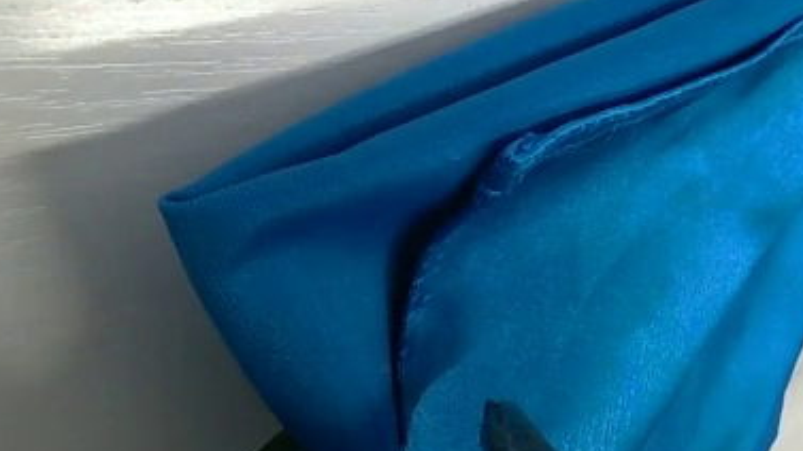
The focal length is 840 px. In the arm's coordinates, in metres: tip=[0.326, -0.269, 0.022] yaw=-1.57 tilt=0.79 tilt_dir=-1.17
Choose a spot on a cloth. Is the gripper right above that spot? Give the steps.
Cloth: at (582, 220)
Spot straight below the gripper: (375, 383)
Error right in the picture ≈ 0.043 m
Error up in the picture ≈ 0.023 m
Picture right, in the arm's axes = (cos(yaw), sin(yaw)) = (cos(-1.57), sin(-1.57)) = (0.001, -1.000)
Picture up, in the arm's axes = (-sin(yaw), cos(yaw)) = (1.000, 0.001)
Move = error right × picture right + error up × picture up = 0.043 × (0.001, -1.000) + 0.023 × (1.000, 0.001) = (0.023, -0.043) m
New position = tip + move = (0.326, -0.269) + (0.023, -0.043) = (0.349, -0.312) m
Distance to move = √(0.023² + (-0.043)²) = 0.049 m
Lined up (within 0.02 m)? 0.049 ≥ 0.02, so no
